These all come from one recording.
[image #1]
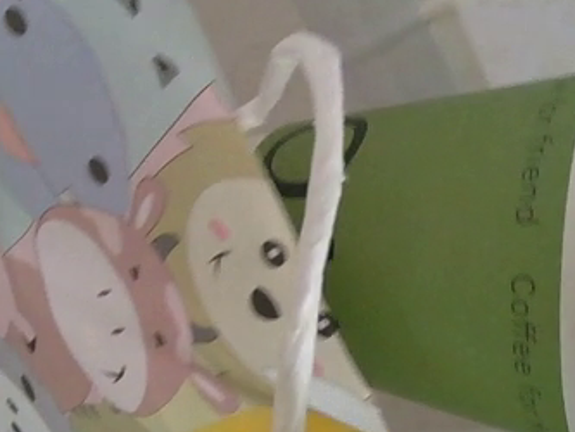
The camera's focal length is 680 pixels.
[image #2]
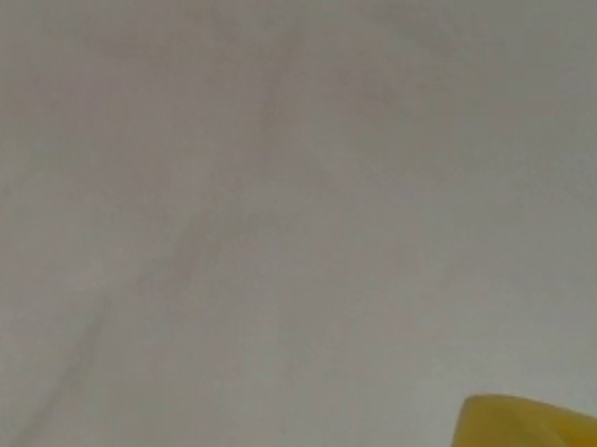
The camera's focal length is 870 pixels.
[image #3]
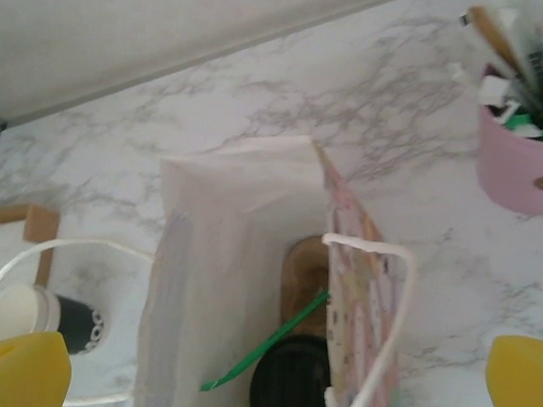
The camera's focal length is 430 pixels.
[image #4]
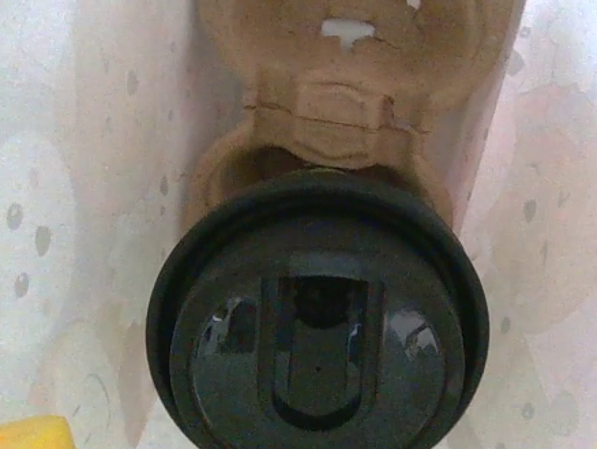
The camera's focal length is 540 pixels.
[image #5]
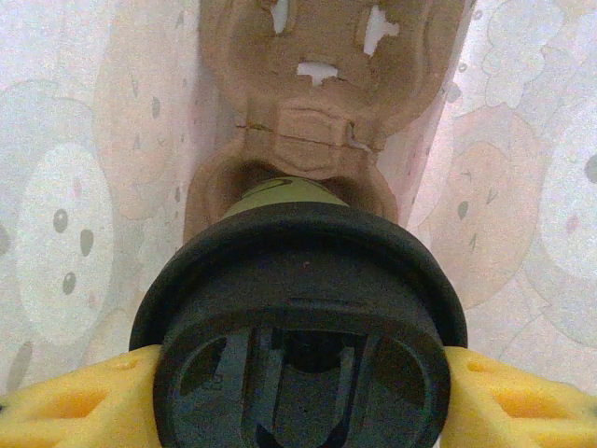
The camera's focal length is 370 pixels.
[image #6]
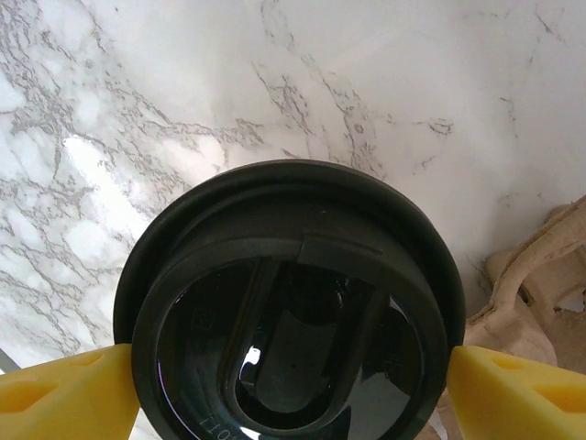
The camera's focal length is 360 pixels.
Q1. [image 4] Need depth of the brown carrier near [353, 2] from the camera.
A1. about 223 mm

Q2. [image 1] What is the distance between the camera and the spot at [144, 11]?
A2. about 132 mm

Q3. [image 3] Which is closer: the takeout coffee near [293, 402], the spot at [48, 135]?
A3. the takeout coffee near [293, 402]

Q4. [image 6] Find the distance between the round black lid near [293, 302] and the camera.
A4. about 86 mm

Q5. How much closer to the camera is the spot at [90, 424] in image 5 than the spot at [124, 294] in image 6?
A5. 37 mm

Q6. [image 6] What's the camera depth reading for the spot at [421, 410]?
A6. about 96 mm

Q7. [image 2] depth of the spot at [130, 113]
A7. about 122 mm

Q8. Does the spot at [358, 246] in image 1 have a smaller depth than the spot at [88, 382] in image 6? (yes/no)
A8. no

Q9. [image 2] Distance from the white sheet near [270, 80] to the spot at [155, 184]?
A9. about 23 mm

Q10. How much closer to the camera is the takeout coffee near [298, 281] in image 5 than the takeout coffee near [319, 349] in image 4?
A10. 52 mm

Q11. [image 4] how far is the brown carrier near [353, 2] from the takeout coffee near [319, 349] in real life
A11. about 158 mm

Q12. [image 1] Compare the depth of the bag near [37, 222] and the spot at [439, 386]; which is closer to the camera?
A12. the spot at [439, 386]

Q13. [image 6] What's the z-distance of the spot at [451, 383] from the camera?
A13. about 91 mm

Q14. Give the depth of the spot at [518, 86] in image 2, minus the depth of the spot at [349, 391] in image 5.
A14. 55 mm

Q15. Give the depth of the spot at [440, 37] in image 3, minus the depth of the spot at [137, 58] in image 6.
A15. 363 mm

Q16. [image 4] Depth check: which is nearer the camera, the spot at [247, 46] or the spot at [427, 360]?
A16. the spot at [427, 360]

